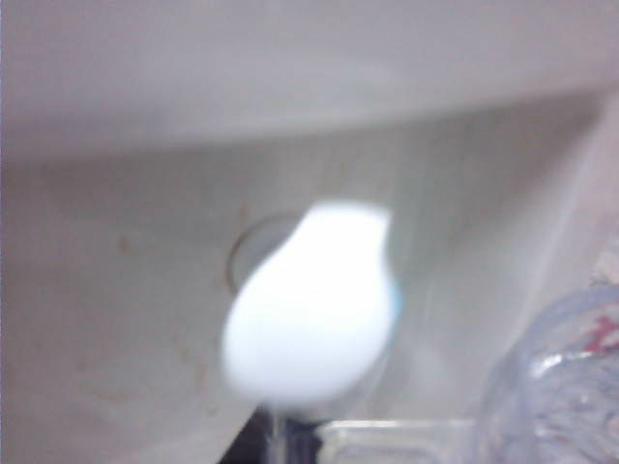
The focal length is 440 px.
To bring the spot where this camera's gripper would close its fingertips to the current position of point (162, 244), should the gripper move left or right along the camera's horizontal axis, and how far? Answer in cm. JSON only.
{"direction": "left", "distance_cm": 3.1}

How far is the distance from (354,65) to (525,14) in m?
0.032

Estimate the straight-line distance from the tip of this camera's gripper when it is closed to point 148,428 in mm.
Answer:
76

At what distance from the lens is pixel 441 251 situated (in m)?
0.141

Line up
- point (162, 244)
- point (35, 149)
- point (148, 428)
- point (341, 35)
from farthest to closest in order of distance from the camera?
point (148, 428), point (162, 244), point (35, 149), point (341, 35)

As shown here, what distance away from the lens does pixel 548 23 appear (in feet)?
0.251

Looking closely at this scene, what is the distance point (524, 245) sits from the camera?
122 mm

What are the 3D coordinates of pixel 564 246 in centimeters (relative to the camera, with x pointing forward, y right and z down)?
(11.9, 6.6, 0.4)

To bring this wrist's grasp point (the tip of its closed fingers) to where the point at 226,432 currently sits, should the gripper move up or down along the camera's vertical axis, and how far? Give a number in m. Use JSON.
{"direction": "down", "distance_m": 0.036}

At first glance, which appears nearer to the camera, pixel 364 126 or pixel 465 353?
pixel 364 126

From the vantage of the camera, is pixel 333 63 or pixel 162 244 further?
pixel 162 244

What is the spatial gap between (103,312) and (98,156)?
0.044m

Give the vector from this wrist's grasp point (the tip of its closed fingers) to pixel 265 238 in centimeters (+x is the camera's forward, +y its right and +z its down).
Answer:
(2.9, -0.6, -3.6)

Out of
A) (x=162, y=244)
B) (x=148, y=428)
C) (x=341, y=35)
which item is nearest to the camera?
(x=341, y=35)

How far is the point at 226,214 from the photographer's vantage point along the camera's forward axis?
0.116 m

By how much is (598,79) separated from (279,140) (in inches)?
2.76

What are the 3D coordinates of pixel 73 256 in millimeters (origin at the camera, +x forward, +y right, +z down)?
(107, -59, 6)

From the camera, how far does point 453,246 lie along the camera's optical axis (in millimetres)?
138

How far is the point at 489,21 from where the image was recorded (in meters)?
0.073

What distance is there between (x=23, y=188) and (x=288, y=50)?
6.9 centimetres

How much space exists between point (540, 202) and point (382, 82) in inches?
2.57

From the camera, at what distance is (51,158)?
3.71 inches

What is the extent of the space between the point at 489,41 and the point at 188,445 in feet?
0.519

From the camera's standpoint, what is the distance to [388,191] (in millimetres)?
132

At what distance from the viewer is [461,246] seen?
0.135 metres

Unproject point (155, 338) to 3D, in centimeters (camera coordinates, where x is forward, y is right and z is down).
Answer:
(12.9, -4.8, 3.1)
